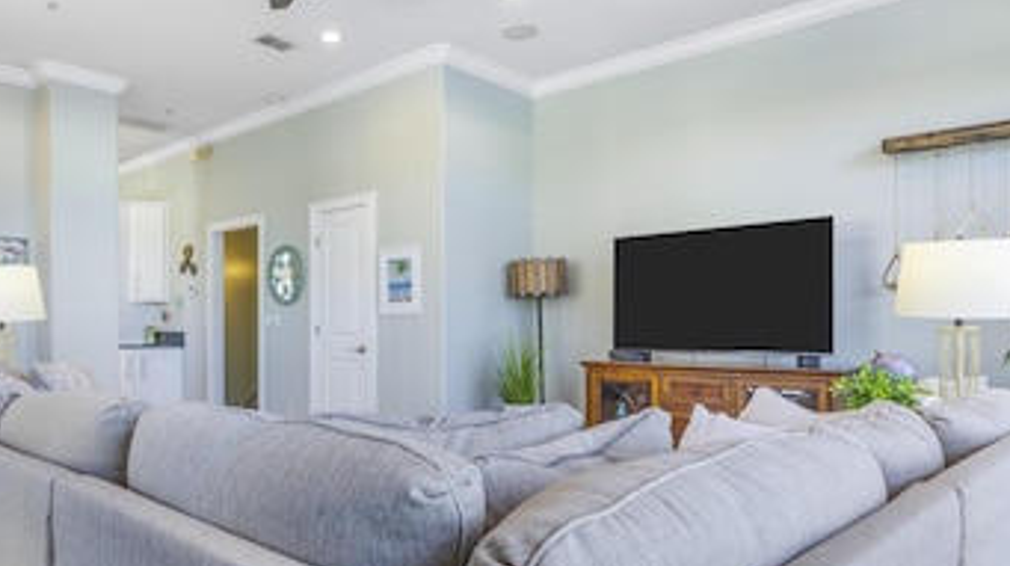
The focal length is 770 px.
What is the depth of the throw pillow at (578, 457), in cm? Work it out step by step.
Opposite edges: (484, 491), (673, 438)
Physical span ≈ 28.1 cm
Span in pixels = √((673 - 484)² + (491 - 438)²) = 196 px
Depth = focal length · physical span / span in pixels = 770 · 28.1 / 196 = 110.4 cm
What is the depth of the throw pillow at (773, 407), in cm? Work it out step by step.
Opposite edges: (749, 392), (815, 423)
Physical span ≈ 17.6 cm
Span in pixels = √((815 - 749)² + (423 - 392)²) = 73 px
Depth = focal length · physical span / span in pixels = 770 · 17.6 / 73 = 185.6 cm
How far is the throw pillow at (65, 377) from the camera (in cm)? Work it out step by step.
Opposite edges: (25, 374), (93, 381)
Physical span ≈ 21.6 cm
Span in pixels = √((93 - 25)² + (381 - 374)²) = 68 px
Depth = focal length · physical span / span in pixels = 770 · 21.6 / 68 = 244.6 cm
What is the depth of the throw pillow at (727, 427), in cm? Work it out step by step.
Opposite edges: (683, 429), (780, 429)
Physical span ≈ 20.6 cm
Span in pixels = 780 - 683 = 97 px
Depth = focal length · physical span / span in pixels = 770 · 20.6 / 97 = 163.5 cm
